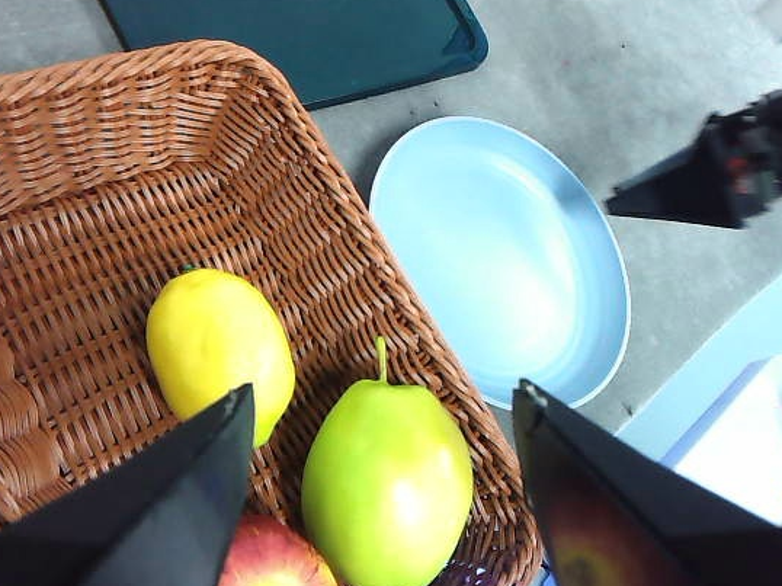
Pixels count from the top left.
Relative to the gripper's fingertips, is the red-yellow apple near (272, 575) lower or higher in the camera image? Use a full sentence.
The red-yellow apple near (272, 575) is lower in the camera image.
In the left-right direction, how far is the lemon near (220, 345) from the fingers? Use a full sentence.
The lateral move that lines the hand up with the lemon near (220, 345) is 6.7cm left.
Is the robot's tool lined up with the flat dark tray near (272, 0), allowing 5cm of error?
No
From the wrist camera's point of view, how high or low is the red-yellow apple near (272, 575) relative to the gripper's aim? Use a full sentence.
In the tool frame, the up-or-down offset from the tool line to the red-yellow apple near (272, 575) is 12.0cm down.
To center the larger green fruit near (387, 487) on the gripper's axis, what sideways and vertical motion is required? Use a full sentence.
Aligning the claw with the larger green fruit near (387, 487) in the gripper's frame takes 0.1cm right and 10.0cm down.
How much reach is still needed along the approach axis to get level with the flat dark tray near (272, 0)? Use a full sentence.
Ignoring sideways offset, the flat dark tray near (272, 0) is ahead of the fingertips along the gripper's axis by 34.7cm.
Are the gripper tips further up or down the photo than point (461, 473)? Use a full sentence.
In the photo, the gripper tips appear further up.
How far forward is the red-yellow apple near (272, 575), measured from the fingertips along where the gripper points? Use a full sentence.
Along the gripper's pointing direction, the red-yellow apple near (272, 575) lies ahead of the fingertips by 7.6cm.
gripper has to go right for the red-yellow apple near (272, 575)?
No
